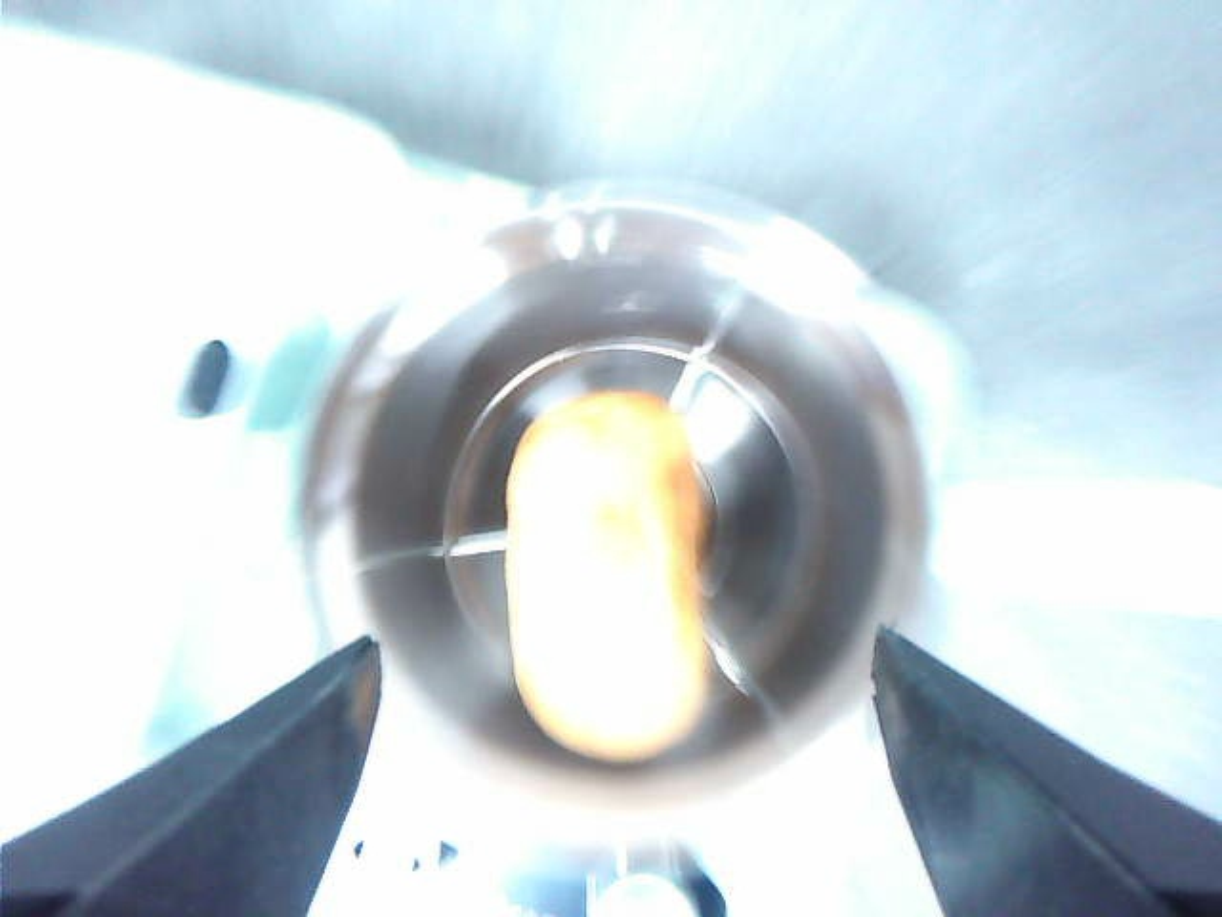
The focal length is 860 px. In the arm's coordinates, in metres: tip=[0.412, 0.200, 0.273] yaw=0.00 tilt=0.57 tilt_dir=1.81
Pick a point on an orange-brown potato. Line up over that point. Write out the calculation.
Orange-brown potato: pixel (602, 570)
Where the gripper would land: (683, 640)
Gap right in the image ≈ -0.020 m
Gap up in the image ≈ 0.017 m
Image right, in the arm's axes = (cos(yaw), sin(yaw)) = (cos(0.00), sin(0.00)) = (1.000, 0.000)
Image up, in the arm's axes = (-sin(yaw), cos(yaw)) = (0.000, 1.000)
Move = gap right × image right + gap up × image up = -0.020 × (1.000, 0.000) + 0.017 × (0.000, 1.000) = (-0.020, 0.017) m
Target = tip + move = (0.412, 0.200) + (-0.020, 0.017) = (0.392, 0.217) m
Distance to move = √((-0.020)² + 0.017²) = 0.026 m
Lined up before the move (within 0.02 m)? 0.026 ≥ 0.02, so no
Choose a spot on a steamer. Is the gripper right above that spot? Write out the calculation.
Steamer: pixel (380, 516)
Where the gripper would land: (683, 640)
Gap right in the image ≈ -0.083 m
Gap up in the image ≈ 0.032 m
Image right, in the arm's axes = (cos(yaw), sin(yaw)) = (cos(0.00), sin(0.00)) = (1.000, 0.000)
Image up, in the arm's axes = (-sin(yaw), cos(yaw)) = (0.000, 1.000)
Move = gap right × image right + gap up × image up = -0.083 × (1.000, 0.000) + 0.032 × (0.000, 1.000) = (-0.083, 0.032) m
Target = tip + move = (0.412, 0.200) + (-0.083, 0.032) = (0.329, 0.232) m
Distance to move = √((-0.083)² + 0.032²) = 0.089 m
Lined up (within 0.02 m)? 0.089 ≥ 0.02, so no
